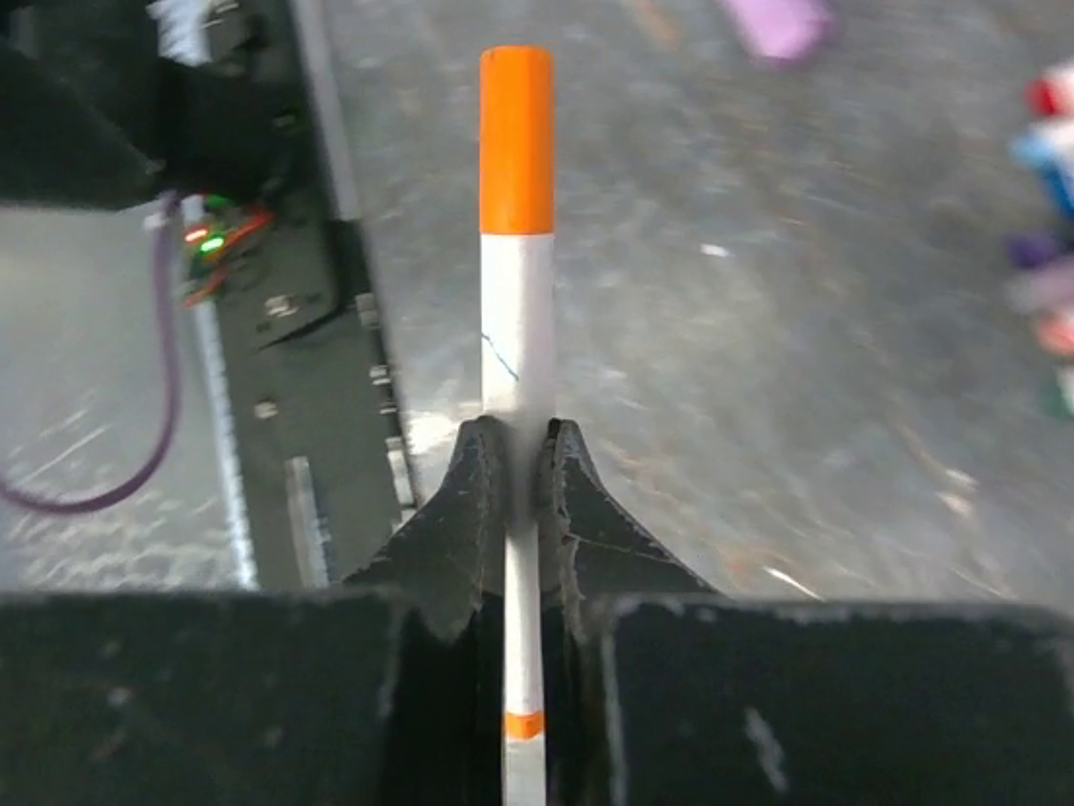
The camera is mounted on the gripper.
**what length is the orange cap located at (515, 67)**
2.9 cm

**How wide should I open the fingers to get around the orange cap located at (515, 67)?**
1.1 cm

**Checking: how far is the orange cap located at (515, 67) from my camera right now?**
13.0 cm

